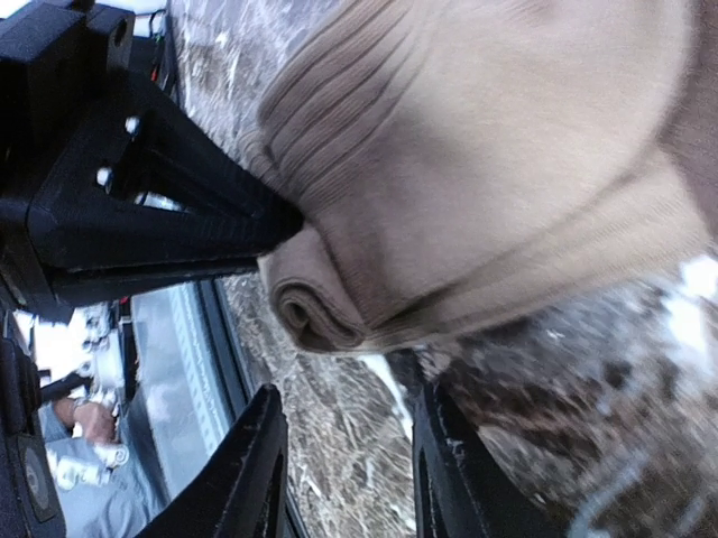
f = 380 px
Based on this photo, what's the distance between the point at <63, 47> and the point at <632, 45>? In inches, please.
It comes to 4.6 inches.
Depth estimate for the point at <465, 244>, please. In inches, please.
Looks like 2.9 inches.
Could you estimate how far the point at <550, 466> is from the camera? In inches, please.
Somewhere near 2.6 inches.
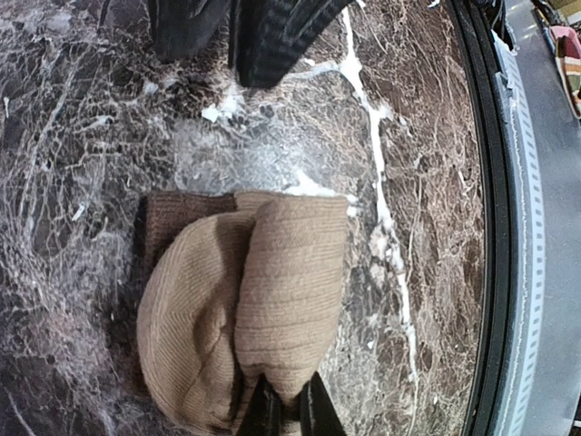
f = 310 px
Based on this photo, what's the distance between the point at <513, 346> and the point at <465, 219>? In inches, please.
It comes to 4.9 inches.
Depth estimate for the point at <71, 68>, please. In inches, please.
Looks like 3.4 inches.
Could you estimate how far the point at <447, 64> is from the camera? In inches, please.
Somewhere near 7.1 inches.
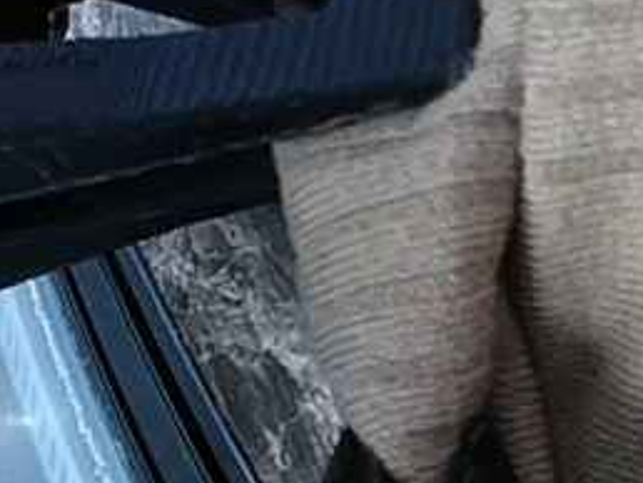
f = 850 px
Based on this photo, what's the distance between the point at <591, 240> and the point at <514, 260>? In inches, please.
It comes to 0.4 inches.
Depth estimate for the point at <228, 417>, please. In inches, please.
Looks like 6.4 inches.
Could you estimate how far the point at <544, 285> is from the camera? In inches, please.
Somewhere near 3.2 inches.
